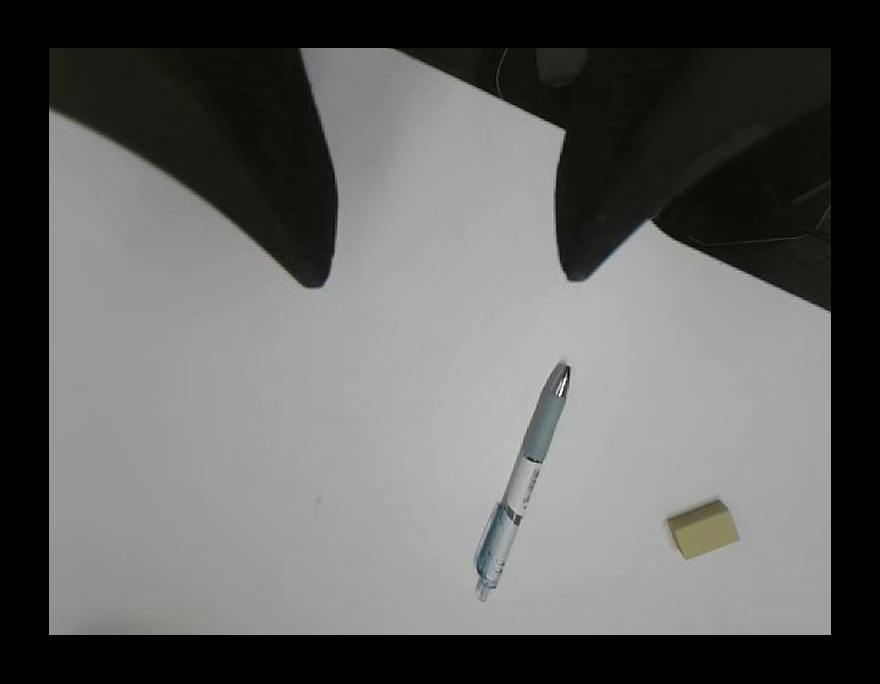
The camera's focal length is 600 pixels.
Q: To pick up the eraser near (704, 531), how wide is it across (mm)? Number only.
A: 33
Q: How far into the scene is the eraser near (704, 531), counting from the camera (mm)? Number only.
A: 331
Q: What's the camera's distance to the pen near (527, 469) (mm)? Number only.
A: 324
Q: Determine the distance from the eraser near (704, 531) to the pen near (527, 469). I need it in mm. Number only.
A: 104
